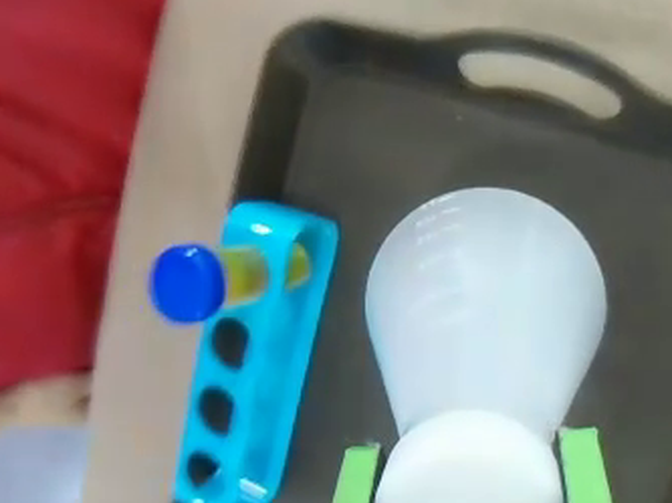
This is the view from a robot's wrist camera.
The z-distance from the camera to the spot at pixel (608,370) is 35.1 centimetres.
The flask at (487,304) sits 18.3 centimetres from the camera.
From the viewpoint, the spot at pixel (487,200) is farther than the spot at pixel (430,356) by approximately 5.8 centimetres.
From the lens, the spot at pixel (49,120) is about 42.1 centimetres away.
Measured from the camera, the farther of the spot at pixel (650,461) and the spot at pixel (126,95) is the spot at pixel (126,95).
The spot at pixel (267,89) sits 38.3 centimetres from the camera.
